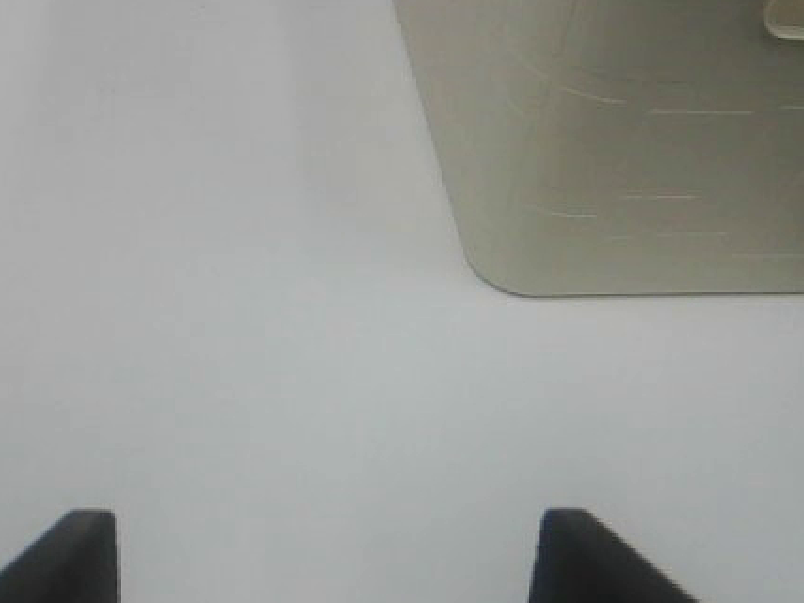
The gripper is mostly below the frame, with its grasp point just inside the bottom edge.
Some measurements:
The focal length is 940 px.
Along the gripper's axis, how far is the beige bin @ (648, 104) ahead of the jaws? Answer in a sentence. The approach-axis offset between the TCP and the beige bin @ (648, 104) is 0.284 meters.
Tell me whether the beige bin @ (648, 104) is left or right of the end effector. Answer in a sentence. To grasp the beige bin @ (648, 104), the jaws have to slide right.
